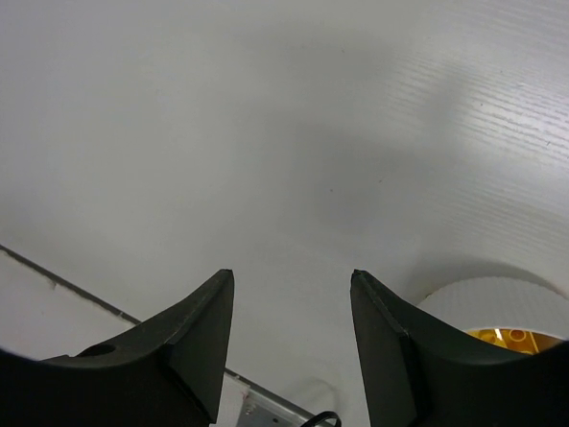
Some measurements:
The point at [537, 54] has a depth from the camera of 243mm.
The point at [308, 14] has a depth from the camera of 292mm.
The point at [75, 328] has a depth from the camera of 496mm.
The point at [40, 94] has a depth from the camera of 416mm.
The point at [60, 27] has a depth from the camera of 382mm.
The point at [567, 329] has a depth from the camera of 204mm.
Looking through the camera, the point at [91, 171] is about 419mm away.
